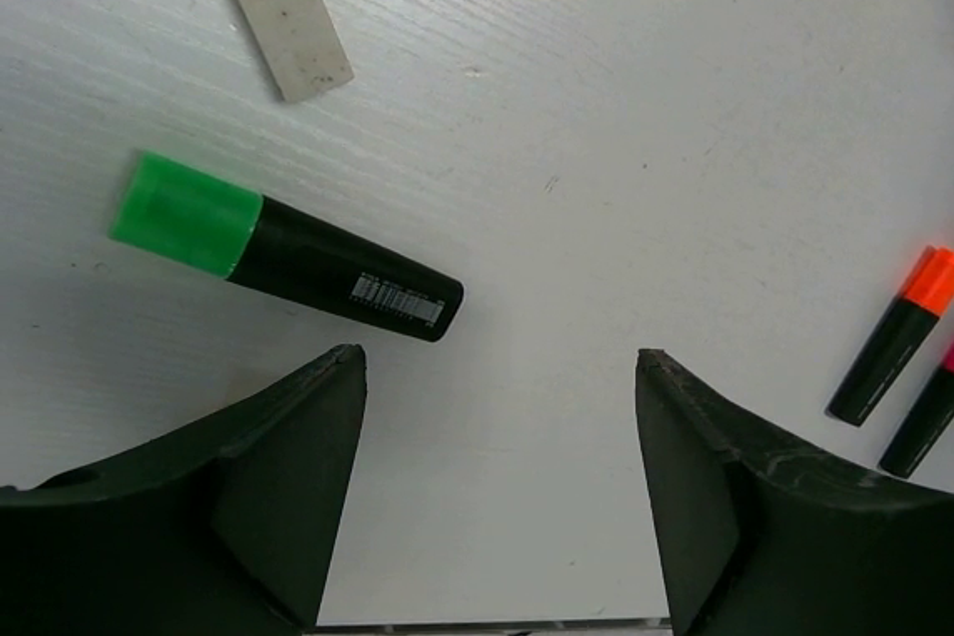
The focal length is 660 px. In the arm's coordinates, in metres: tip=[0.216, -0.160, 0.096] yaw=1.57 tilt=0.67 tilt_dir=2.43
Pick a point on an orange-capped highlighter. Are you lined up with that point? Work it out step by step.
Orange-capped highlighter: pixel (939, 274)
Spot straight below the gripper: (399, 260)
Gap right in the image ≈ 0.280 m
Gap up in the image ≈ -0.050 m
Image right, in the arm's axes = (cos(yaw), sin(yaw)) = (cos(1.57), sin(1.57)) = (0.001, 1.000)
Image up, in the arm's axes = (-sin(yaw), cos(yaw)) = (-1.000, 0.001)
Move = gap right × image right + gap up × image up = 0.280 × (0.001, 1.000) + (-0.050) × (-1.000, 0.001) = (0.050, 0.280) m
Target = tip + move = (0.216, -0.160) + (0.050, 0.280) = (0.266, 0.120) m
Distance to move = √(0.050² + 0.280²) = 0.284 m
Lined up (within 0.02 m)? 0.284 ≥ 0.02, so no
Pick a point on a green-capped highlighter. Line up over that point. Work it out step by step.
Green-capped highlighter: pixel (227, 231)
Spot straight below the gripper: (399, 260)
Gap right in the image ≈ -0.049 m
Gap up in the image ≈ 0.018 m
Image right, in the arm's axes = (cos(yaw), sin(yaw)) = (cos(1.57), sin(1.57)) = (0.001, 1.000)
Image up, in the arm's axes = (-sin(yaw), cos(yaw)) = (-1.000, 0.001)
Move = gap right × image right + gap up × image up = -0.049 × (0.001, 1.000) + 0.018 × (-1.000, 0.001) = (-0.018, -0.049) m
Target = tip + move = (0.216, -0.160) + (-0.018, -0.049) = (0.198, -0.209) m
Distance to move = √((-0.018)² + (-0.049)²) = 0.052 m
Lined up before moving (within 0.02 m)? 0.052 ≥ 0.02, so no
